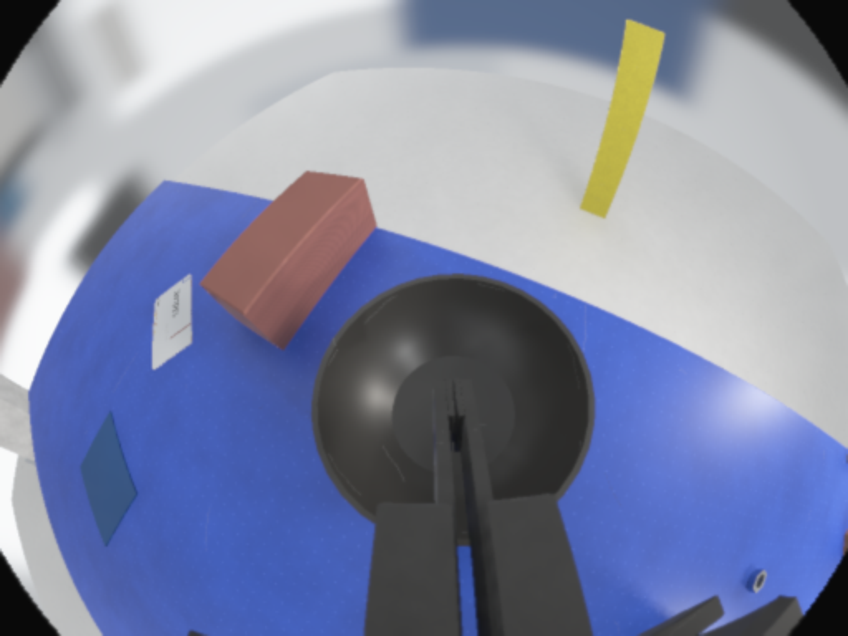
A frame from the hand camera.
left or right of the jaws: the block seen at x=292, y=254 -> Left
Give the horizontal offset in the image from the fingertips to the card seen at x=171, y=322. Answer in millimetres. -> Left 235 mm
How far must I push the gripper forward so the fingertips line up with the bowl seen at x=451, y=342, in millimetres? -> 68 mm
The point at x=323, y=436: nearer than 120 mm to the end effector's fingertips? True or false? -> True
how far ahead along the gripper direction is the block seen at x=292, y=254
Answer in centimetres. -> 8.4 cm
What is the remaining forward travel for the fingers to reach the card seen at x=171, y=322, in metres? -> 0.107 m
